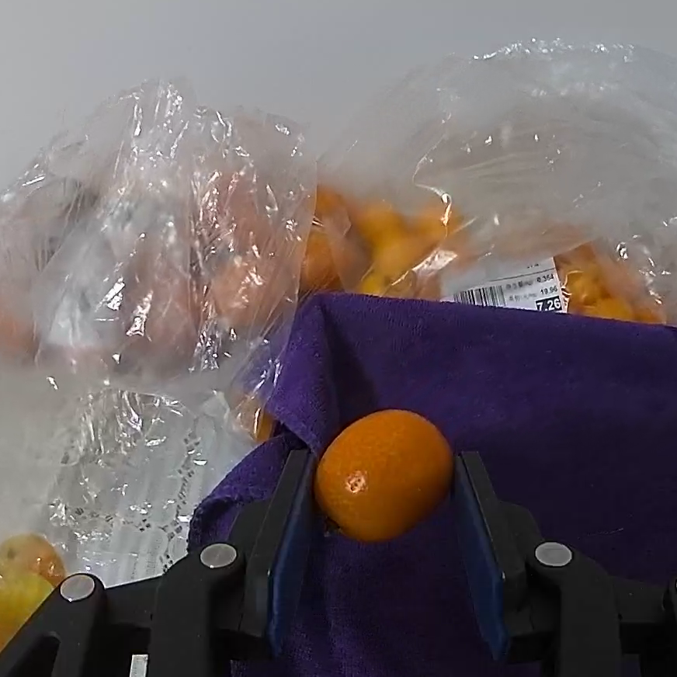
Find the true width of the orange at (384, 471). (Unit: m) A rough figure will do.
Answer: It's about 0.03 m across.
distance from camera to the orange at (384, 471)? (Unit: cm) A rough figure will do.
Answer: Maybe 11 cm.
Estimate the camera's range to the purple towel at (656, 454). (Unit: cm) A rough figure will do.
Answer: Estimated at 19 cm.
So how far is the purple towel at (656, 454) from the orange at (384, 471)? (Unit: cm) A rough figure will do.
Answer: ~15 cm
